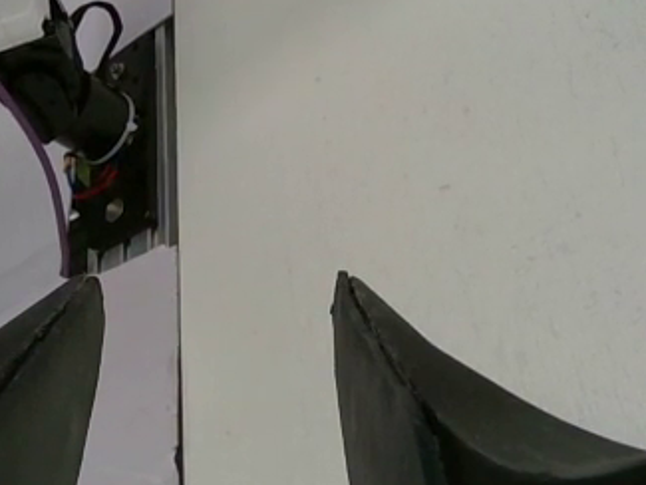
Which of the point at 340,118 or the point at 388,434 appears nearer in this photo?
the point at 388,434

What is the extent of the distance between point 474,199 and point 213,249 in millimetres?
191

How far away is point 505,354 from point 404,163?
134 mm

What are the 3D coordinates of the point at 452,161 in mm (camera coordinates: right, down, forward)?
(72, -46, 448)

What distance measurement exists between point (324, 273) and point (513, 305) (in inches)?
4.73

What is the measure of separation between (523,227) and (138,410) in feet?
0.912

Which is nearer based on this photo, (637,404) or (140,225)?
(637,404)

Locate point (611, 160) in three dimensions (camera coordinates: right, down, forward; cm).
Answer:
(14.0, -4.1, 39.4)

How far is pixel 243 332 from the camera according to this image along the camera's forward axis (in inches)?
19.32

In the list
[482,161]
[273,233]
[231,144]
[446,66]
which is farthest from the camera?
[231,144]

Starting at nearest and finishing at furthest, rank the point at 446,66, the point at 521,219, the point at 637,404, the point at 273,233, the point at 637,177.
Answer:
the point at 637,404, the point at 637,177, the point at 521,219, the point at 446,66, the point at 273,233

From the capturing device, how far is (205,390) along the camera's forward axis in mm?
490

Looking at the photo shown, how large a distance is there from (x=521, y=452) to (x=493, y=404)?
1.8 centimetres

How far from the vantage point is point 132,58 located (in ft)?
2.236

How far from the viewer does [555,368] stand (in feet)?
1.218

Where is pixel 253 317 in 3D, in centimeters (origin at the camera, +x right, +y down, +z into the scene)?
(-4.4, 4.6, 49.0)

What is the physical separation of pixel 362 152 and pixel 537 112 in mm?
111

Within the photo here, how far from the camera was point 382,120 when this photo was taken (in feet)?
1.605

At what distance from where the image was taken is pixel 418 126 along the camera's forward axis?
47.1cm

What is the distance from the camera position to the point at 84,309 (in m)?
0.128

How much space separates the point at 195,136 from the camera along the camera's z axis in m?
0.594

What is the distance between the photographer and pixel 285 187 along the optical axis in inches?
20.39

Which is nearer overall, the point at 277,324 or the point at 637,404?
the point at 637,404
